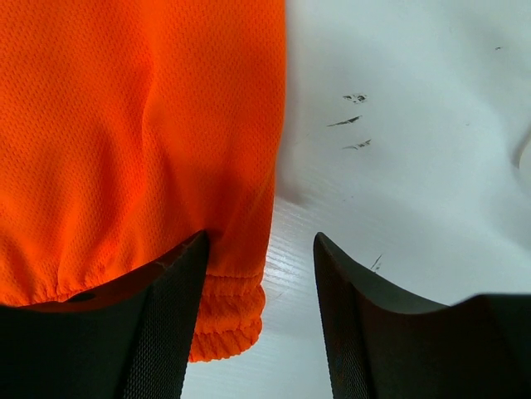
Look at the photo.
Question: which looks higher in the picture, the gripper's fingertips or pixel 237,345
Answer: The gripper's fingertips.

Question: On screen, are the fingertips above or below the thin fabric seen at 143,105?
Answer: Below.

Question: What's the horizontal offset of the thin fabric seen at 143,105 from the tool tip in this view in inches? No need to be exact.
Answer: Left 2 inches.

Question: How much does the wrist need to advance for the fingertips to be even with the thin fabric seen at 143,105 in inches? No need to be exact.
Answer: 1 inch.

